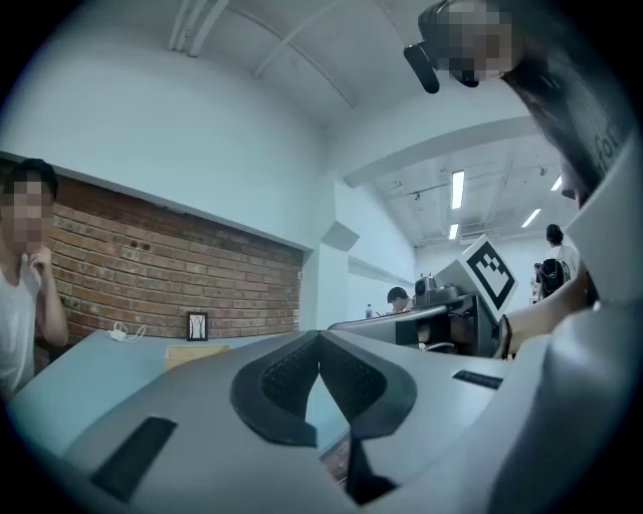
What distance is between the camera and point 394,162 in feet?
3.73

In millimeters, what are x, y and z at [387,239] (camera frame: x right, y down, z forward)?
(1303, -341, 2806)

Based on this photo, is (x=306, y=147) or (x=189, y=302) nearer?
(x=189, y=302)

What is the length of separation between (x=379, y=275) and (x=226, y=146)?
2718 millimetres

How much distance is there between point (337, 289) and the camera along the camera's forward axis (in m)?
1.29

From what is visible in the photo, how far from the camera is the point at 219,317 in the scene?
0.75 meters

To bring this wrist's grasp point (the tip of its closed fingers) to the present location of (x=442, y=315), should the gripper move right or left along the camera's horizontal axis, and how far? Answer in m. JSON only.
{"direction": "right", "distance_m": 0.099}

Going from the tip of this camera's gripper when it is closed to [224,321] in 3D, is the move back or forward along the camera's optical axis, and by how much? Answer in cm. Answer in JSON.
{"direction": "forward", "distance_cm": 65.5}

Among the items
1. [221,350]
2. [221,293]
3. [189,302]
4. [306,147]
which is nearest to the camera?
[221,350]

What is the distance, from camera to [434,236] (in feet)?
15.03

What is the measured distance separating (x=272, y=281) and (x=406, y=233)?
15.411ft

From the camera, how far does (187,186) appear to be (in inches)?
23.12

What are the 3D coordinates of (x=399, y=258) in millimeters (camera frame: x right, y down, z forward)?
(1822, 39, 3274)

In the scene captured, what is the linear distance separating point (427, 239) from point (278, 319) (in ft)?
17.98

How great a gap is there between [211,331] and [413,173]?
352.5cm

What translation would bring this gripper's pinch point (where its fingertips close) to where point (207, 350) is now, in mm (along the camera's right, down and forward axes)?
(-420, 291, 314)

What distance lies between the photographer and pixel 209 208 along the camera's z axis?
67.5cm

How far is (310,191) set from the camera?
1.33 metres

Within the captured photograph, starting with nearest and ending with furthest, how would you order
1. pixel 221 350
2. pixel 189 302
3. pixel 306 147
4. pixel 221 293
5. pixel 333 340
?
1. pixel 333 340
2. pixel 221 350
3. pixel 189 302
4. pixel 221 293
5. pixel 306 147

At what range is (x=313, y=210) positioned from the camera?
1.32 metres

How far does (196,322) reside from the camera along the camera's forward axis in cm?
63.1

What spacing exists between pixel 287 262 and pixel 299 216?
0.38m

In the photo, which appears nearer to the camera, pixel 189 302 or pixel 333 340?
pixel 333 340

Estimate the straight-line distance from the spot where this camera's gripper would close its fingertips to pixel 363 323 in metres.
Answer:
0.03

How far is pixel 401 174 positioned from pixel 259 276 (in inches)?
116.23

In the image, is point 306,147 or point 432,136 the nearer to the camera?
point 432,136

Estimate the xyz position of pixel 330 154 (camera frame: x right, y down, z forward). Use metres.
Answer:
(0.111, -1.209, 1.578)
